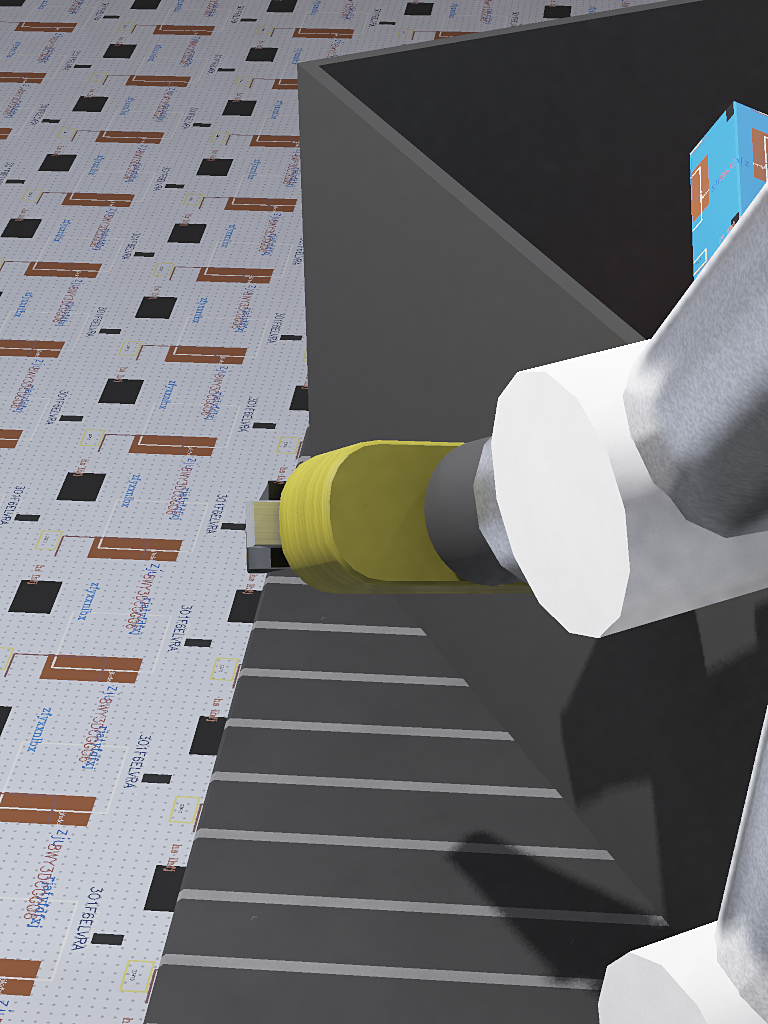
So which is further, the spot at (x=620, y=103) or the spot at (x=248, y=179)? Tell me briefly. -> That would be the spot at (x=248, y=179).
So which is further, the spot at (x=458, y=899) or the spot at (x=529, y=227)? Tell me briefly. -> That would be the spot at (x=529, y=227).
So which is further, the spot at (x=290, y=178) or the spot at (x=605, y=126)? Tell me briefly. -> That would be the spot at (x=290, y=178).
